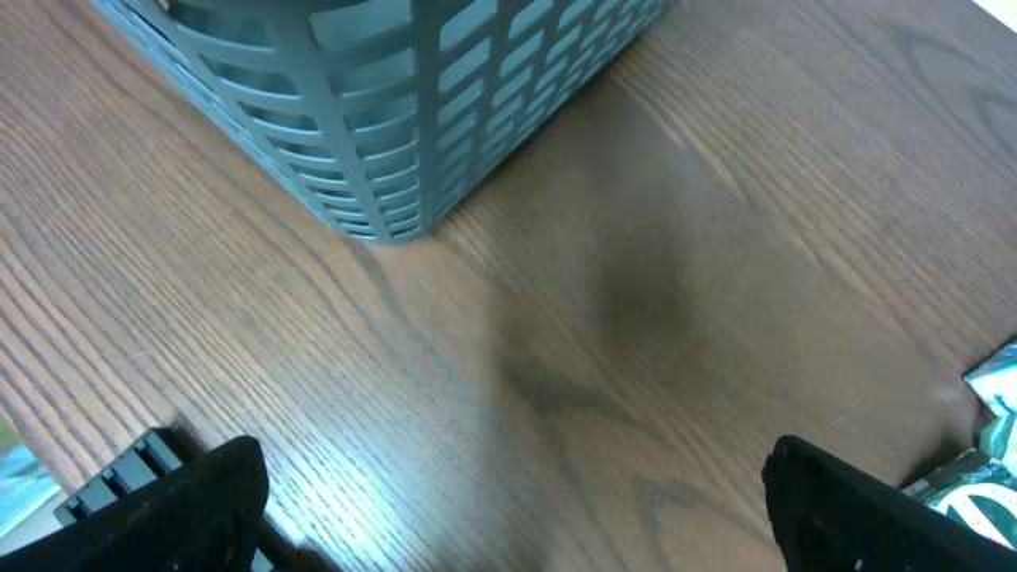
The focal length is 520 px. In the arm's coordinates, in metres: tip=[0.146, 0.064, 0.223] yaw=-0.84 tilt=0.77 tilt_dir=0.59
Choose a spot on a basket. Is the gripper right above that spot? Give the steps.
Basket: at (375, 96)
Going straight down, the gripper lands at: (459, 455)
Gap right in the picture ~ -0.037 m
Gap up in the picture ~ 0.106 m
Picture right, in the arm's axes = (cos(yaw), sin(yaw)) = (cos(-0.84), sin(-0.84)) = (0.667, -0.745)
Picture up, in the arm's axes = (-sin(yaw), cos(yaw)) = (0.745, 0.667)
Move = gap right * picture right + gap up * picture up = -0.037 * (0.667, -0.745) + 0.106 * (0.745, 0.667) = (0.054, 0.098) m
Target = tip + move = (0.146, 0.064) + (0.054, 0.098) = (0.200, 0.162) m
Distance to move = sqrt(0.054**2 + 0.098**2) = 0.112 m
Lined up (within 0.02 m)? 0.112 >= 0.02, so no
